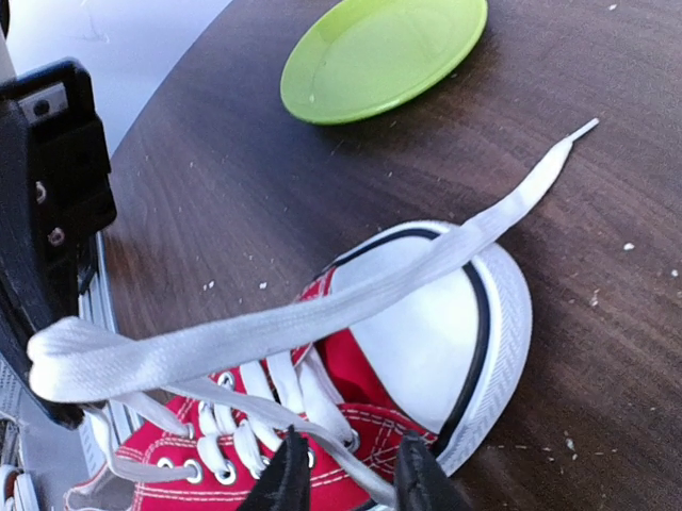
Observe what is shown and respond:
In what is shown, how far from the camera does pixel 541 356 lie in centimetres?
11.4

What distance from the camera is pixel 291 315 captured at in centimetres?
7.0

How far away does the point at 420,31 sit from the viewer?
0.651ft

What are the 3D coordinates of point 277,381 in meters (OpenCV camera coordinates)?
(-0.023, 0.043, 0.115)

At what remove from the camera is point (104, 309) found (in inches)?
12.79

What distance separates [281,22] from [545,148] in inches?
12.67

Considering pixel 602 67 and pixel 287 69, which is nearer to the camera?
pixel 602 67

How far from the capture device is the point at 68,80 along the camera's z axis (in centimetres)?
8.8

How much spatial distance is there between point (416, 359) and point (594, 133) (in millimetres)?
125

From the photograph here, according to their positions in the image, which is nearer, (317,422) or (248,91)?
(317,422)

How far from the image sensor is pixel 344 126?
213 mm

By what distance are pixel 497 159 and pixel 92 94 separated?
167 millimetres

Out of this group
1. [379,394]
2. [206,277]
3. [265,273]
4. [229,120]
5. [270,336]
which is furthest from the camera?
[229,120]

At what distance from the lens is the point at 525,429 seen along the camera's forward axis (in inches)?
4.23

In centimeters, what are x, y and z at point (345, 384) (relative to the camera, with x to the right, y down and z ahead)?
(0.0, 4.1, 10.7)

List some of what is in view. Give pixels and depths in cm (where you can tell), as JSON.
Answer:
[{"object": "green plate", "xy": [384, 54], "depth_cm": 20.9}, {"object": "thin lace strand", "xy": [341, 452]}]

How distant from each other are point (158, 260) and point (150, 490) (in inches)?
8.44

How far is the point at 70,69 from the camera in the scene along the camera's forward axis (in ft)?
0.285
